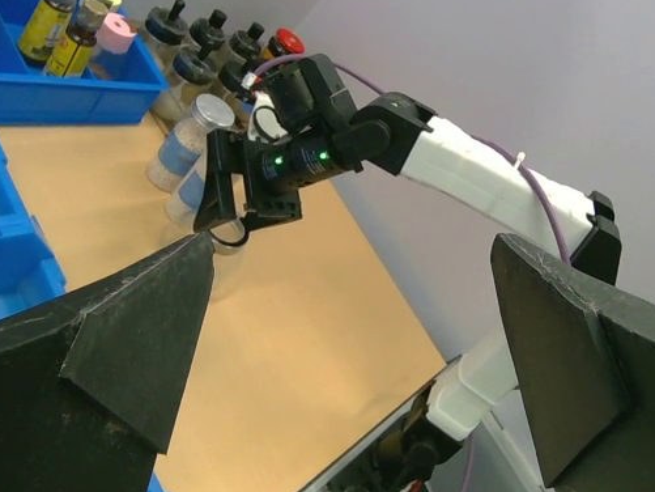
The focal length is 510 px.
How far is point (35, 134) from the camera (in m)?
0.63
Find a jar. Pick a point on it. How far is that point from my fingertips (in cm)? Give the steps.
Where the fingertips would meet: at (352, 243), depth: about 14.9 cm
Jar: at (209, 114), depth: about 64.6 cm
Ahead = object depth - fingertip depth = 64.6 - 14.9 = 49.7 cm
Right of the fingertips: about -20.0 cm
Down from the fingertips: about -10.9 cm
Distance = sqrt(ahead^2 + right^2 + down^2) = sqrt(49.7^2 + (-20.0)^2 + (-10.9)^2) = 54.7 cm
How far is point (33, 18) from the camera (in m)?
0.65
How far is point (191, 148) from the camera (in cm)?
66.4
